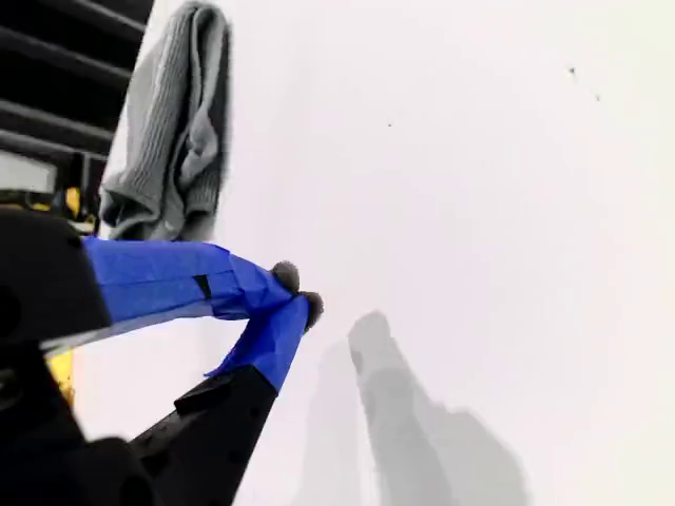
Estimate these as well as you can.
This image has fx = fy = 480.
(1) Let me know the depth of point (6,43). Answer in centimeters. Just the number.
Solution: 119.9
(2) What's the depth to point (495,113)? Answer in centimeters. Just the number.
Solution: 13.0
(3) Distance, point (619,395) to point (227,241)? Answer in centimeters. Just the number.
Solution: 19.2
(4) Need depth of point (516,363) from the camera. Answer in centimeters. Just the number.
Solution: 11.4
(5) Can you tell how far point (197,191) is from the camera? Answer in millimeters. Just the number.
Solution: 268
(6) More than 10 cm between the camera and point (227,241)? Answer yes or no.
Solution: yes
